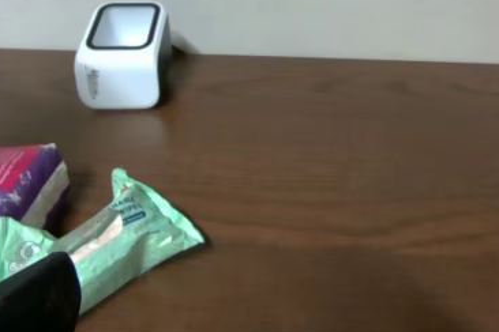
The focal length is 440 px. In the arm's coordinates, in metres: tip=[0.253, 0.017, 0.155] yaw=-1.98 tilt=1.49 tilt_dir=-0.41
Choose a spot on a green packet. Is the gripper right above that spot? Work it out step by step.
Green packet: pixel (139, 230)
Spot straight below the gripper: below the image
Offset right in the image ≈ -0.094 m
Offset up in the image ≈ 0.141 m
Image right, in the arm's axes = (cos(yaw), sin(yaw)) = (cos(-1.98), sin(-1.98)) = (-0.398, -0.917)
Image up, in the arm's axes = (-sin(yaw), cos(yaw)) = (0.917, -0.398)
Move = offset right · image right + offset up · image up = -0.094 · (-0.398, -0.917) + 0.141 · (0.917, -0.398) = (0.167, 0.030) m
Goal = tip + move = (0.253, 0.017) + (0.167, 0.030) = (0.420, 0.047) m
Length of the move = √(0.167² + 0.030²) = 0.170 m
Lined up (within 0.02 m)? 0.170 ≥ 0.02, so no
